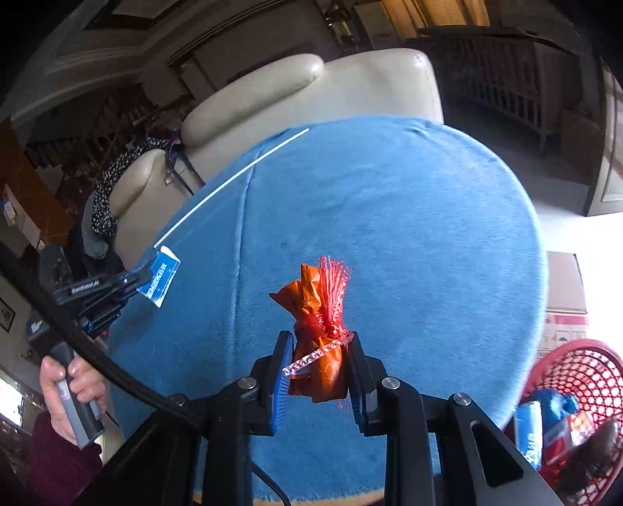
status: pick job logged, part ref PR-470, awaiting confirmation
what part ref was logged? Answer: The logged part ref is PR-470.
Is pixel (458, 353) in excess of 280 mm from the lens? Yes or no? Answer: no
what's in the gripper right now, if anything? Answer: The jaws are around a shiny orange pouch tied with red string and topped with a red tassel.
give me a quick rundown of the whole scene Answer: A gripper with black arms is over a rounded table covered in blue cloth, with its jaws around a shiny orange pouch. A hand on the left holds another black gripper with a blue and white packet at its tip. Cream seating is behind the table, and a red basket of assorted items sits at the lower right.
need distance pixel (412, 109) to pixel (251, 261) Answer: 711 mm
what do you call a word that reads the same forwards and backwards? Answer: It's called a palindrome.
Estimate the camera's range to the orange wrapper seen at (317, 339). Answer: 106 mm
How far is the orange wrapper seen at (317, 339) to the blue counter seen at (409, 234)? Answer: 185 mm
